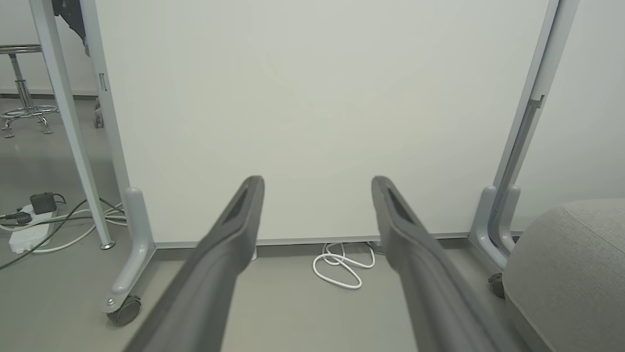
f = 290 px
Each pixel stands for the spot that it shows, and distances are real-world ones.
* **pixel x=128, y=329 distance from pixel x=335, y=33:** 30.6 inches
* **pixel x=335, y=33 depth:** 22.9 inches
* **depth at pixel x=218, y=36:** 22.5 inches
